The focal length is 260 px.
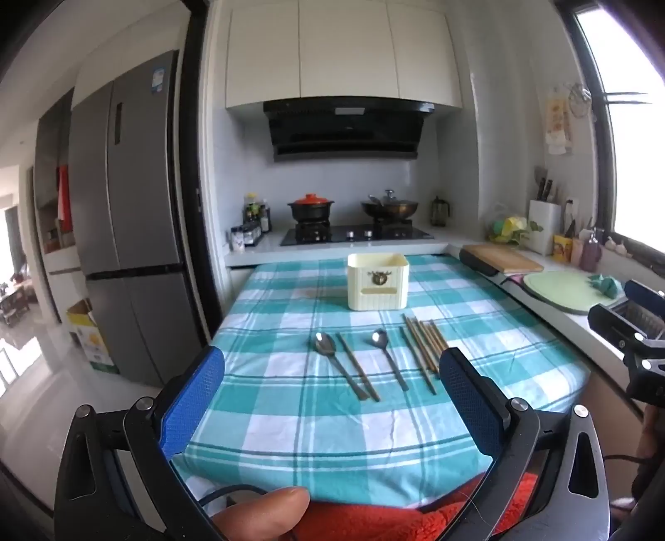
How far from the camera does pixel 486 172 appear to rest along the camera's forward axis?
1071mm

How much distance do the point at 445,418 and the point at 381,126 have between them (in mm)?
1426

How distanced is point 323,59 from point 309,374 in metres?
1.354

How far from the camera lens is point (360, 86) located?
1.012m

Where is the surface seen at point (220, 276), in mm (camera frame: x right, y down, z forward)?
(-472, 4, 1041)

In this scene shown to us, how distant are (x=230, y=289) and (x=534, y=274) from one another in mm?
1222

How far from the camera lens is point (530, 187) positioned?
3.035ft

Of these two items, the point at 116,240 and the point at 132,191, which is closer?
the point at 132,191

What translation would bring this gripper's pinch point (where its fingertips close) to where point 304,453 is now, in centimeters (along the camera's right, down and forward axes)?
(-3.5, 21.0, 16.1)

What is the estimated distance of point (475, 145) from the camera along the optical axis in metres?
1.049

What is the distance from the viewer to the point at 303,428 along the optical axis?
33.7cm

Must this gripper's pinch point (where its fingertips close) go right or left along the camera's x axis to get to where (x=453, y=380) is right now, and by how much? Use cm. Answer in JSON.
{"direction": "right", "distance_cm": 5.3}

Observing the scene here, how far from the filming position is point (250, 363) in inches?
19.29

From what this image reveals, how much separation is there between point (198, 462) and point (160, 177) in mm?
1066

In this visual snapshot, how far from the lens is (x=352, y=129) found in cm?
127.6

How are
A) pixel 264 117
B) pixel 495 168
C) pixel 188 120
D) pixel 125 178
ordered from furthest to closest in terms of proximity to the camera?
1. pixel 264 117
2. pixel 495 168
3. pixel 125 178
4. pixel 188 120

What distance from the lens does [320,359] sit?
0.502m

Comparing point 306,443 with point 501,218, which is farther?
point 501,218

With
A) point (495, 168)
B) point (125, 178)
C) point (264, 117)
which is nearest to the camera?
point (125, 178)

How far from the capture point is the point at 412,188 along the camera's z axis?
1561mm

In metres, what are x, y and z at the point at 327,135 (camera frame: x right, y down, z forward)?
(-0.015, -0.788, 1.301)

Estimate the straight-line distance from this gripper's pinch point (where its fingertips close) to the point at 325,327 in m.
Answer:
0.497

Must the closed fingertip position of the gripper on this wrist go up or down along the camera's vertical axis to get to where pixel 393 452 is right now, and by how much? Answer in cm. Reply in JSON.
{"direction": "down", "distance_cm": 20.7}

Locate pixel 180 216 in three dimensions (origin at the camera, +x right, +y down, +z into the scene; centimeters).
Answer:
(-62.7, -24.9, 92.7)

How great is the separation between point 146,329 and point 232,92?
1.317 m

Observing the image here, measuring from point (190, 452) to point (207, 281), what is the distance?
862 mm
